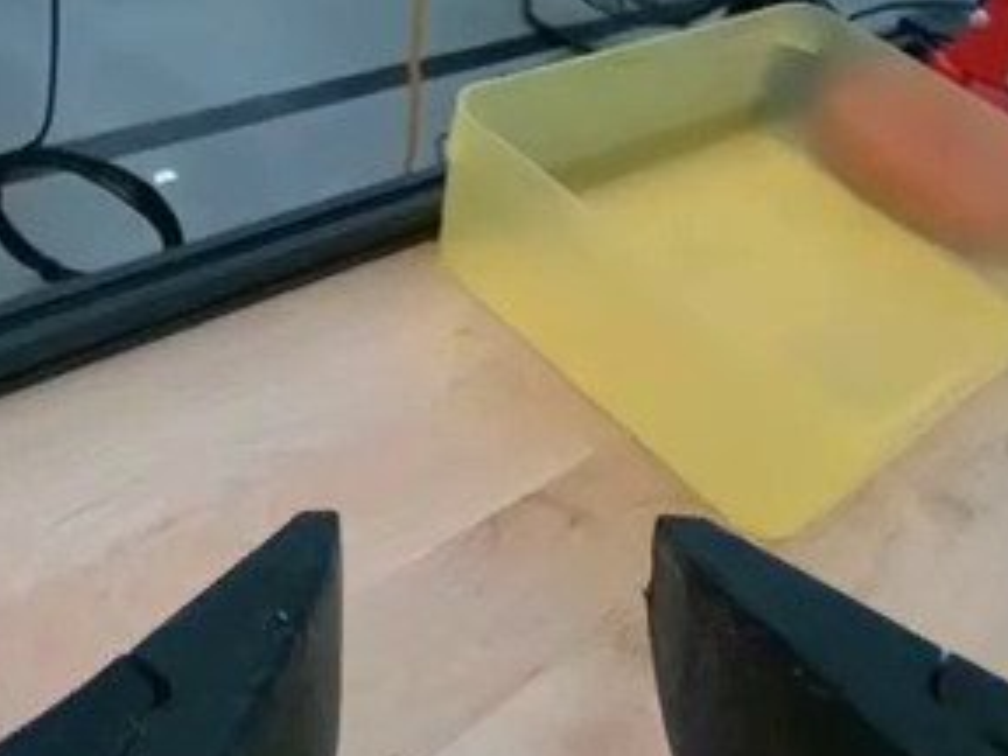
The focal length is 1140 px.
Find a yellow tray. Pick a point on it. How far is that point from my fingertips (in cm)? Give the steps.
Where the fingertips would meet: at (488, 549), depth ≈ 11.0 cm
Yellow tray: at (736, 362), depth ≈ 34.2 cm
Forward = object depth − fingertip depth = 34.2 − 11.0 = 23.2 cm
Right of the fingertips ≈ 9.6 cm
Down from the fingertips ≈ -1.6 cm
Distance = √(forward² + right² + down²) = √(23.2² + 9.6² + (-1.6)²) = 25.2 cm
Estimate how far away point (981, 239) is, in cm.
51.6
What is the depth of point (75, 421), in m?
0.340
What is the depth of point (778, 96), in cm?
56.1
